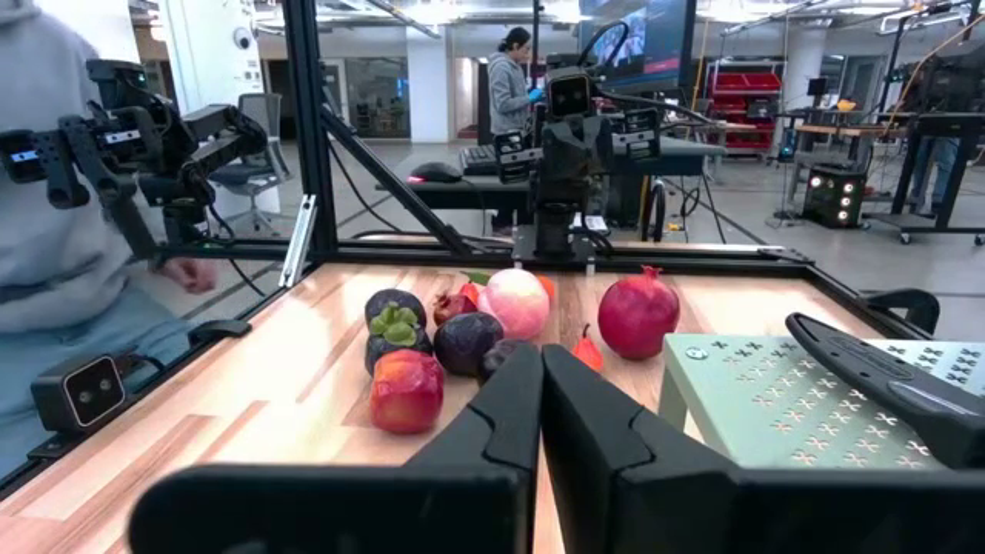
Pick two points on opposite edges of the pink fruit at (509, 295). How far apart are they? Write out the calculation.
Actual size ≈ 7.5 cm
Opposite edges: (492, 276), (541, 330)
Size in the image = sqrt((541 - 492)^2 + (330 - 276)^2) = 73 px
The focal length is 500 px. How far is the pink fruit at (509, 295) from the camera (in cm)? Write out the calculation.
Distance from the camera = focal length * actual size / size in the image = 500 * 7.5 / 73 = 51.4 cm
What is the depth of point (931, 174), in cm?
437.1
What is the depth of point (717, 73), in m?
4.937
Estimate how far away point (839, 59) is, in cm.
477.2
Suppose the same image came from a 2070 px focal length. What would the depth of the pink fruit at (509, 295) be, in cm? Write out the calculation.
Distance from the camera = focal length * actual size / size in the image = 2070 * 7.5 / 73 = 212.7 cm
